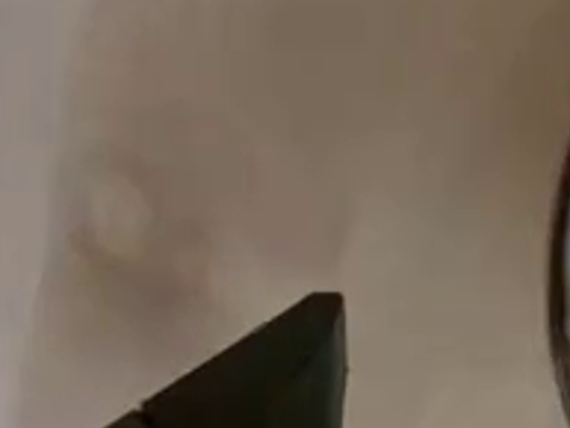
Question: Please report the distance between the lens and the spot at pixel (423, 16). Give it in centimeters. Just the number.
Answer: 14.8

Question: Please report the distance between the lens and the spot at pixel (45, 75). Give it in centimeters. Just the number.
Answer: 15.0

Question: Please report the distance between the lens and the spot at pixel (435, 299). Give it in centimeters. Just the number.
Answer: 16.6

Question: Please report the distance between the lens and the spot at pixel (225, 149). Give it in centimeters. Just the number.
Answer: 15.5

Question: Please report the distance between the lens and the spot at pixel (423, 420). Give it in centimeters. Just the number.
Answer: 17.6

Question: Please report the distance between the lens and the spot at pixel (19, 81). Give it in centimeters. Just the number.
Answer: 15.0

